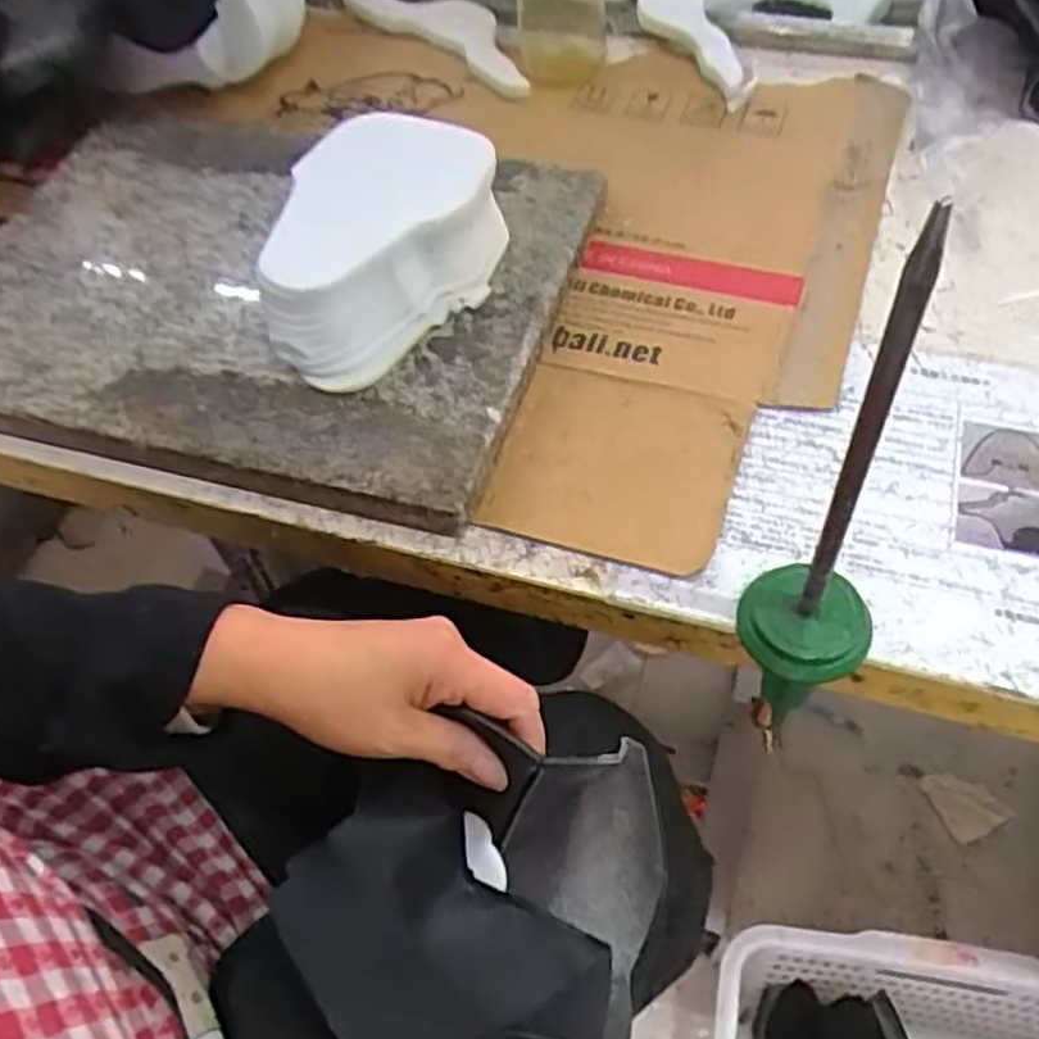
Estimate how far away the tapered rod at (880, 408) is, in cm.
33.1
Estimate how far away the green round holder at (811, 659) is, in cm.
43.2
